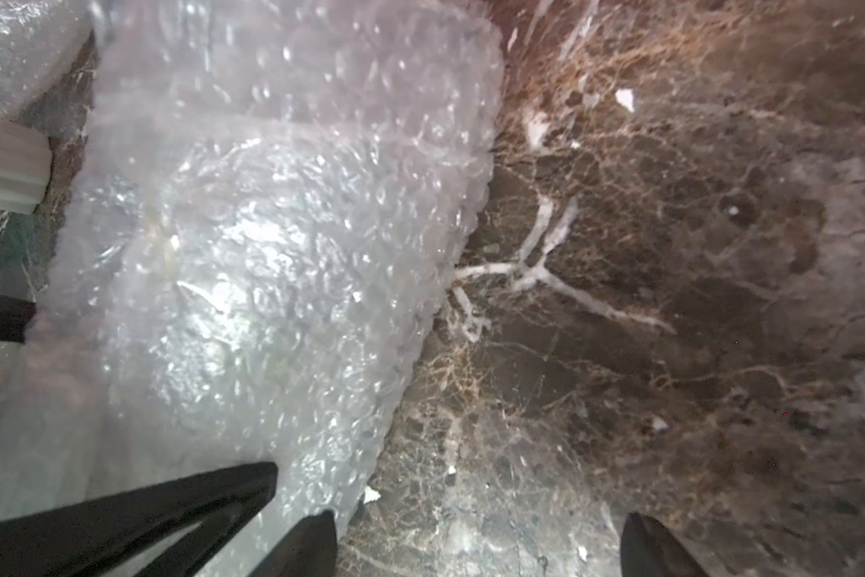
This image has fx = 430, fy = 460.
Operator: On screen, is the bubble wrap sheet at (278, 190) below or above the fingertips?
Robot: In the photo, the bubble wrap sheet at (278, 190) is above the fingertips.
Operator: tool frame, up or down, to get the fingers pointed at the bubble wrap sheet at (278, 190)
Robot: It's up in the gripper's frame.
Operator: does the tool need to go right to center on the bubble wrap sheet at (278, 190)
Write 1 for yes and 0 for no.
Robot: 0
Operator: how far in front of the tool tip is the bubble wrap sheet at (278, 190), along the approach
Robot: Around 4.8 cm to go.
